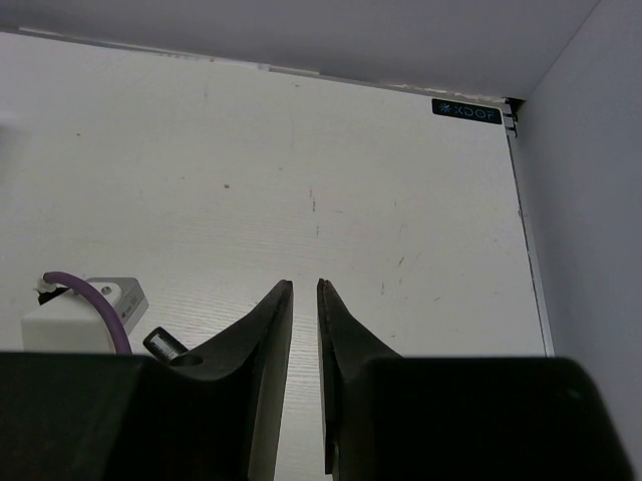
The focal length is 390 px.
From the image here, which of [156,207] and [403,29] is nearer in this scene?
[156,207]

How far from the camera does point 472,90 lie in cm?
63.2

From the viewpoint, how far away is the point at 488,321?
0.450m

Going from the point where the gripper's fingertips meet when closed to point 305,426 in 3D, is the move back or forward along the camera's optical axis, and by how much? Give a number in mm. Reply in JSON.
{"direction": "forward", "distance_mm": 230}

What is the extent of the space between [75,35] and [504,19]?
0.625 meters

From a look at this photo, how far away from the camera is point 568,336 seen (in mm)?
452

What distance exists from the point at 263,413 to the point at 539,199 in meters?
0.567

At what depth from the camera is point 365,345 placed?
8.6 centimetres

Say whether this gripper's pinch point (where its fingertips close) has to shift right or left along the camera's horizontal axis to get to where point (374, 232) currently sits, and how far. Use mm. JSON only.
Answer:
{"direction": "right", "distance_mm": 72}

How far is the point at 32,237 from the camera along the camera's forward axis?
0.436 m

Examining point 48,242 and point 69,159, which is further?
point 69,159

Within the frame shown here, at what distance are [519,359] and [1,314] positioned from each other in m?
0.502

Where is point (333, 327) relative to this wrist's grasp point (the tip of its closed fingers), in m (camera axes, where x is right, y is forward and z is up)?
(0.009, -0.052, -0.003)

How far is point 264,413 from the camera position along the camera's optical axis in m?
0.081

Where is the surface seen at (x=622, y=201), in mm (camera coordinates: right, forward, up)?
(324, 417, 48)

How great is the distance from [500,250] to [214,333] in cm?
35.9

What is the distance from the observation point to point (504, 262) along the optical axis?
1.600 feet

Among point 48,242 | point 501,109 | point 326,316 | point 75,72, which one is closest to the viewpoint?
point 326,316

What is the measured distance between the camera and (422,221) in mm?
502

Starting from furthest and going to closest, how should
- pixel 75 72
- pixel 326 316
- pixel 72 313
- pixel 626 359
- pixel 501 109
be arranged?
pixel 501 109 → pixel 75 72 → pixel 626 359 → pixel 72 313 → pixel 326 316

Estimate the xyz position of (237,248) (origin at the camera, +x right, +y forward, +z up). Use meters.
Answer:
(-0.097, 0.457, -0.002)

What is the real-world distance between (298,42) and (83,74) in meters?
0.311

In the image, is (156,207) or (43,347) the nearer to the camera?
(43,347)

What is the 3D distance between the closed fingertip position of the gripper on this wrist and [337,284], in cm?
30.3

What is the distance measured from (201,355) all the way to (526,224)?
0.535 meters

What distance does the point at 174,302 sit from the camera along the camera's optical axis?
0.420m

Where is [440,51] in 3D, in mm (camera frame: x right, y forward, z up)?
(177, 576, 289)
